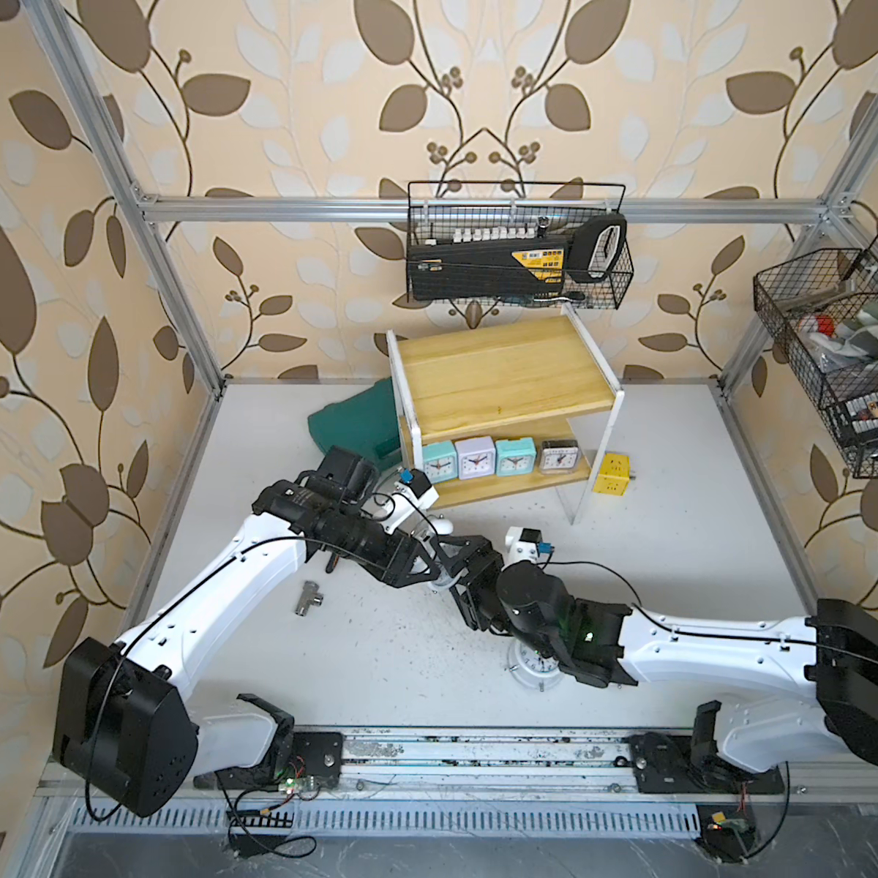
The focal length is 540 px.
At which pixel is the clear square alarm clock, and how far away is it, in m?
(562, 455), 0.847 m
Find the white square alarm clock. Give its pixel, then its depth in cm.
(475, 457), 84.4 cm
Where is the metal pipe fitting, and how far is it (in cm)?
(311, 595), 89.8 cm
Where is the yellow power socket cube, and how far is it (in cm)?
(614, 475), 100.2 cm
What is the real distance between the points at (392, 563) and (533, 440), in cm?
31.2
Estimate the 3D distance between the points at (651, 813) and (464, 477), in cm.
51.9
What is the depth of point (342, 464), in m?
0.640
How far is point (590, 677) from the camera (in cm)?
57.9
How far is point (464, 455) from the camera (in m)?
0.830
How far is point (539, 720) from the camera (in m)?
0.793
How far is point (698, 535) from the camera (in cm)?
98.8
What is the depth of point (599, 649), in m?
0.578
